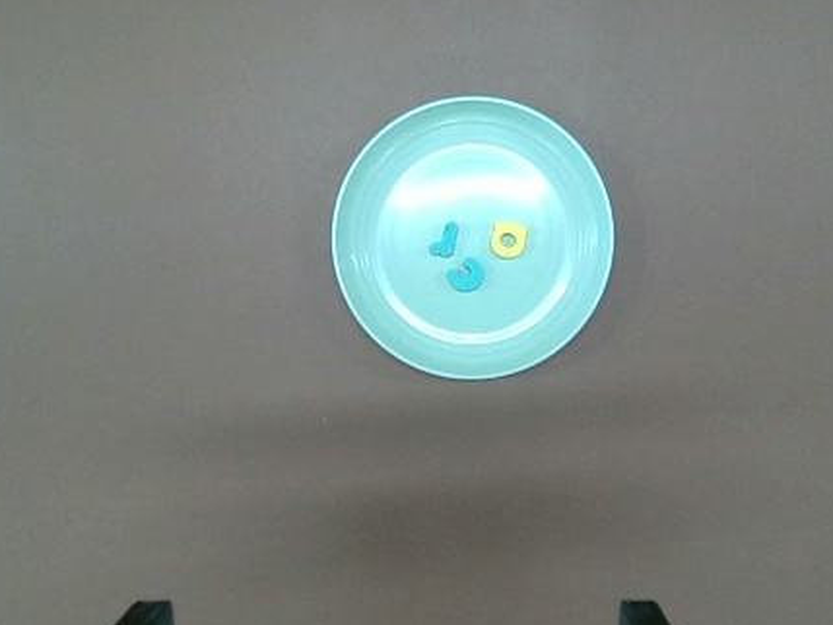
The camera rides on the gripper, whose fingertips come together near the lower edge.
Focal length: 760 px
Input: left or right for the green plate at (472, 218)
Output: Right
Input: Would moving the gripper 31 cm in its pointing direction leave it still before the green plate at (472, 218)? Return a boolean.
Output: True
